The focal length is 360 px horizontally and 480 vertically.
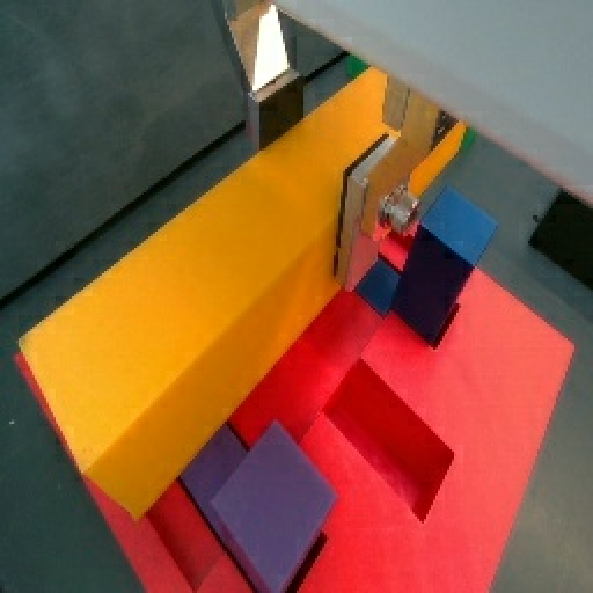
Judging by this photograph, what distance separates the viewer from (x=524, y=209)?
0.355 metres

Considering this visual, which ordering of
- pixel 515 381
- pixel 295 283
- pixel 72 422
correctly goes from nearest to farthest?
pixel 72 422
pixel 295 283
pixel 515 381

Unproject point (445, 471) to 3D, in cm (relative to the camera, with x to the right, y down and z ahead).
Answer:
(8.0, 6.6, 18.4)

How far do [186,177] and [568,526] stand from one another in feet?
1.167

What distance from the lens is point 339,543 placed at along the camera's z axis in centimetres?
16.3

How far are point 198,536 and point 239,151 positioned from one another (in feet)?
0.915

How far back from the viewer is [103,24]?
11.65 inches

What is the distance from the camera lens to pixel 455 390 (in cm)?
20.1

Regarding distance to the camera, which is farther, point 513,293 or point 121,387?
point 513,293

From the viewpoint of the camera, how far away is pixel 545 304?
11.89 inches

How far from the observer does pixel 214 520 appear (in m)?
0.170

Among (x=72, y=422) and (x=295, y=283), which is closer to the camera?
(x=72, y=422)

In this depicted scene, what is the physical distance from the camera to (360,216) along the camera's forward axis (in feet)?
0.367

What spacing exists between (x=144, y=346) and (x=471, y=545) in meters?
0.161

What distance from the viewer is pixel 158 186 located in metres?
0.339

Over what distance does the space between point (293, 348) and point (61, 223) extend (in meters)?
0.206

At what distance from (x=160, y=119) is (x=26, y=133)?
0.338 ft

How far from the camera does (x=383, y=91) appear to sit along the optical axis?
15.5 centimetres

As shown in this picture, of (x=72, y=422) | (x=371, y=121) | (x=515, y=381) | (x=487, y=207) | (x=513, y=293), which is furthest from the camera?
(x=487, y=207)

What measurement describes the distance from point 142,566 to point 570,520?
9.84 inches

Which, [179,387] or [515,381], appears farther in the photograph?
[515,381]

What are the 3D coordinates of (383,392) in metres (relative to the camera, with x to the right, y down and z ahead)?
(0.053, 0.040, 0.204)

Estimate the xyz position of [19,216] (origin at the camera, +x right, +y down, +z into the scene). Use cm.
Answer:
(-20.2, -4.6, 26.9)
